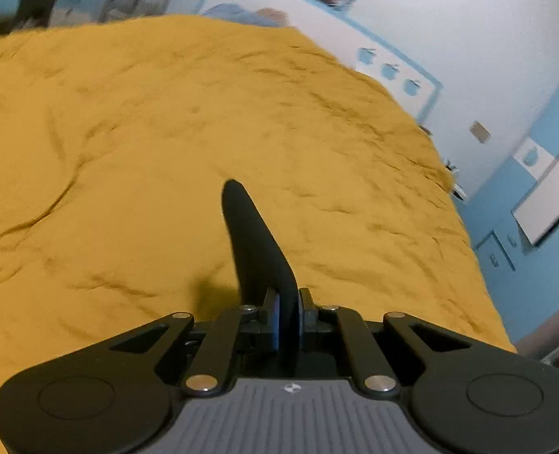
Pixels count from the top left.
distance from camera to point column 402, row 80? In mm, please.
Point column 402, row 80 sits about 1649mm away.
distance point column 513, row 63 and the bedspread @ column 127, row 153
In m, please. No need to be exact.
About 2.36m.
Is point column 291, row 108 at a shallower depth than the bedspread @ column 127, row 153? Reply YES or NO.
NO
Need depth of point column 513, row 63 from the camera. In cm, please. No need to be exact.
Approximately 141cm.
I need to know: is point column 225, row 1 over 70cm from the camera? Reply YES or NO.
YES
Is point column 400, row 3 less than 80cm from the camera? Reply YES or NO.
NO
